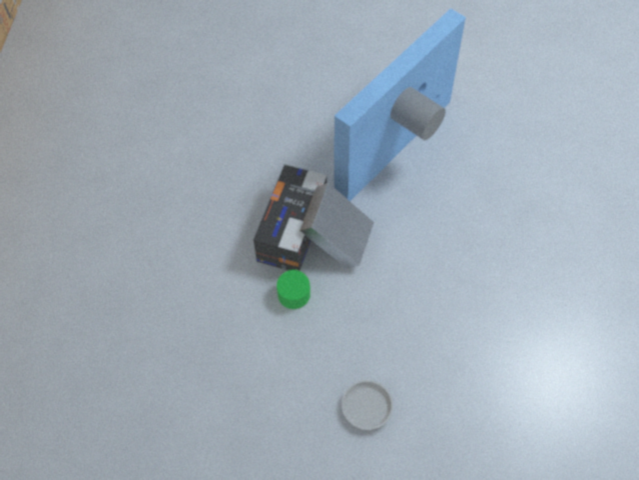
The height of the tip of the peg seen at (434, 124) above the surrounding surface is 1.8 in.
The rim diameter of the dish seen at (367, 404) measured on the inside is 2.0 in.
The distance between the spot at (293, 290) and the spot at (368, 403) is 5.9 in.
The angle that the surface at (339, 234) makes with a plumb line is 45°.
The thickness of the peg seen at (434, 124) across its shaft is 1.7 in.
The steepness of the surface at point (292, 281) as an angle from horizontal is 0°.
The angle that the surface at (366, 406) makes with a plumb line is 90°.
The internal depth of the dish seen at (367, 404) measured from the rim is 0.3 in.
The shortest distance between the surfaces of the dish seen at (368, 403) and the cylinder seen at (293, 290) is 4.4 in.
